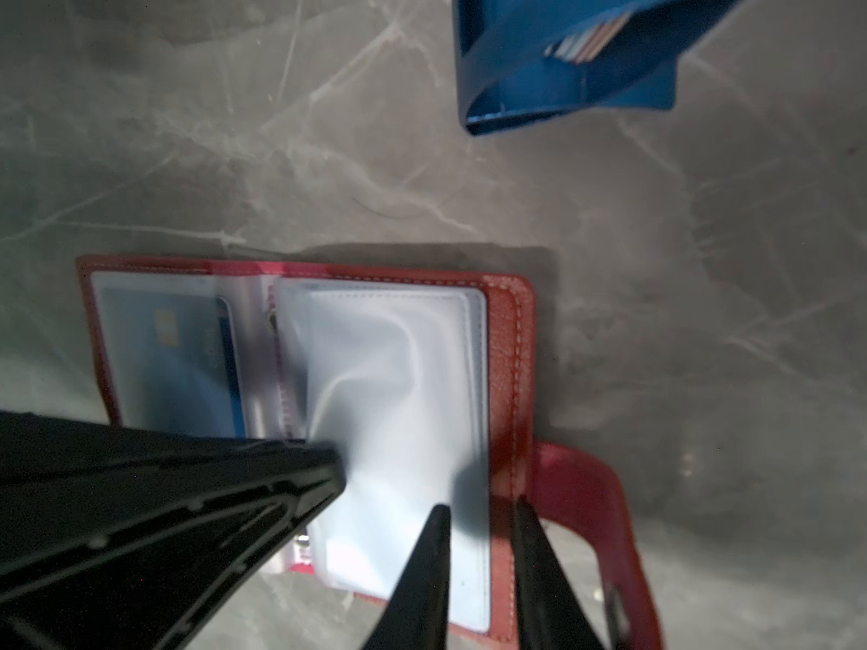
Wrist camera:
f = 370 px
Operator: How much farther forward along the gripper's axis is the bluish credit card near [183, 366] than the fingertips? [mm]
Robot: 39 mm.
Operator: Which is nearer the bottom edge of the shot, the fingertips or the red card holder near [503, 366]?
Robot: The fingertips.
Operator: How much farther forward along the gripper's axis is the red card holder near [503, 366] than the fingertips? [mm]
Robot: 16 mm.
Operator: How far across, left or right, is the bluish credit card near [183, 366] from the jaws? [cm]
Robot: Left by 9.6 cm.
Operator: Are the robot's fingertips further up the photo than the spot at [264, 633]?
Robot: Yes.
